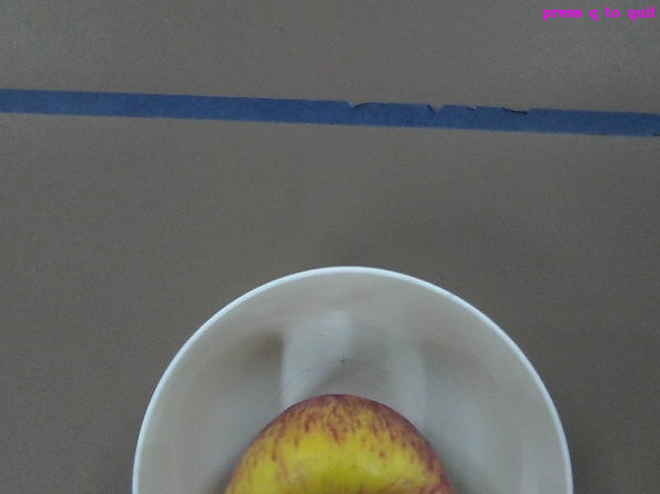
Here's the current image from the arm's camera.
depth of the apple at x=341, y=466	5.3 inches
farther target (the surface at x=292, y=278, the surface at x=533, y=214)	the surface at x=533, y=214
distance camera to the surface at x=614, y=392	7.5 inches
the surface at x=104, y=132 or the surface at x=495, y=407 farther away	the surface at x=104, y=132
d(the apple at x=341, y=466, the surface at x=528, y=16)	7.2 inches
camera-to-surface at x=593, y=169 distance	7.9 inches
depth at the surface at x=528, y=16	8.2 inches
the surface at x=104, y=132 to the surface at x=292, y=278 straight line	4.1 inches
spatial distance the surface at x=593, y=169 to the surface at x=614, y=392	3.3 inches
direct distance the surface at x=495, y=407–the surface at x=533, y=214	3.0 inches
